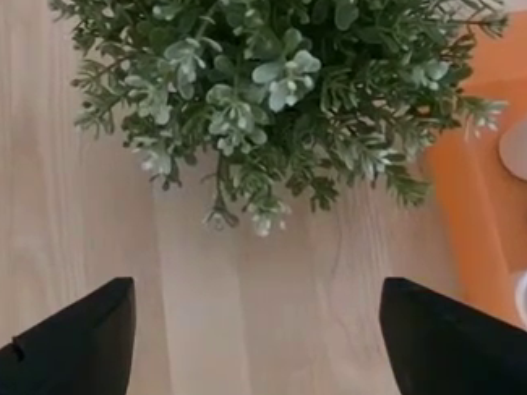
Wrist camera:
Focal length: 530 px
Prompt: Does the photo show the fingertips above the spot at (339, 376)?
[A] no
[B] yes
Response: [B] yes

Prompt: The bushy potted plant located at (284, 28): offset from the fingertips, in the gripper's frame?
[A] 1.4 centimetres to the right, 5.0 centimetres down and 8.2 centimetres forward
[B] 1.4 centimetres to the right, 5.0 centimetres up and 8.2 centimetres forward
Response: [B] 1.4 centimetres to the right, 5.0 centimetres up and 8.2 centimetres forward

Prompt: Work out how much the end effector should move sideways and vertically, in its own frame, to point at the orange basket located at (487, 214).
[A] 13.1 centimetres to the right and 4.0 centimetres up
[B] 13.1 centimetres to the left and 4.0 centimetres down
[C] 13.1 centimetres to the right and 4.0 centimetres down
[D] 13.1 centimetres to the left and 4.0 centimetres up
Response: [C] 13.1 centimetres to the right and 4.0 centimetres down

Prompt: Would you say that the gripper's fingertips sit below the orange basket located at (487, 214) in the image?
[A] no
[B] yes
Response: [B] yes

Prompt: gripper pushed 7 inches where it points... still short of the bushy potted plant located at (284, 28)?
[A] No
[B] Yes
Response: [A] No

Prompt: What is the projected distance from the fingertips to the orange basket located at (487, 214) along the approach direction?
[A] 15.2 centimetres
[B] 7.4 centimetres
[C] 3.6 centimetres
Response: [A] 15.2 centimetres

